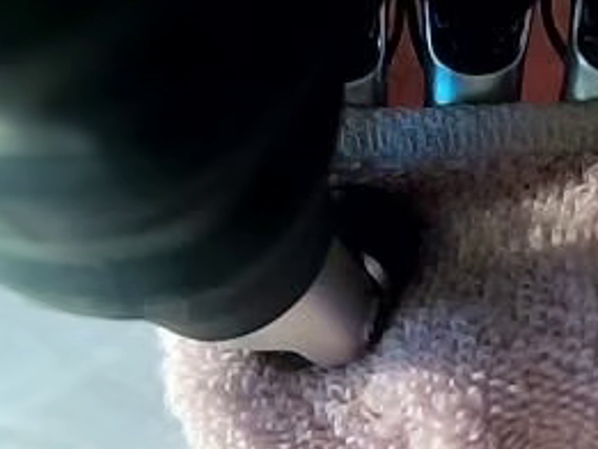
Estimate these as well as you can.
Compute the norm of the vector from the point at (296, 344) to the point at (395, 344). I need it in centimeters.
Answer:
Close to 1.4 centimeters.
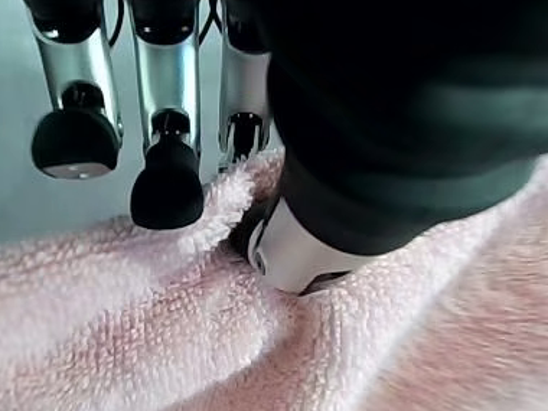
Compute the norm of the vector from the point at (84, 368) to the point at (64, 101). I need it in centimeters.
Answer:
Close to 7.2 centimeters.
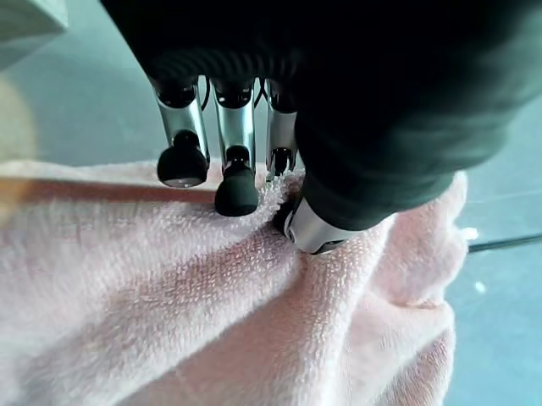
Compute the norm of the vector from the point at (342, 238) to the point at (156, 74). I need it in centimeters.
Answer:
Close to 7.5 centimeters.
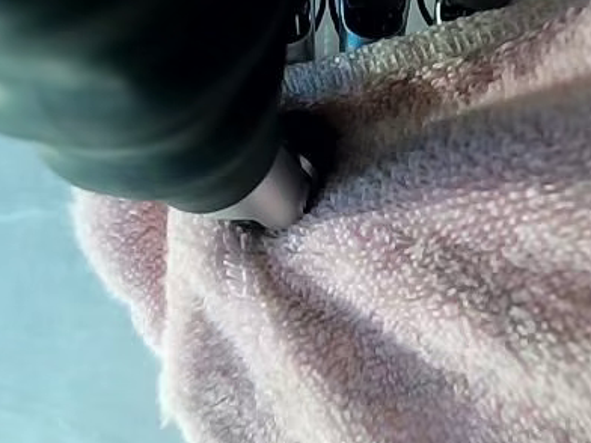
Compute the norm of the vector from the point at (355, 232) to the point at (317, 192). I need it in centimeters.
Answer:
Close to 1.0 centimeters.
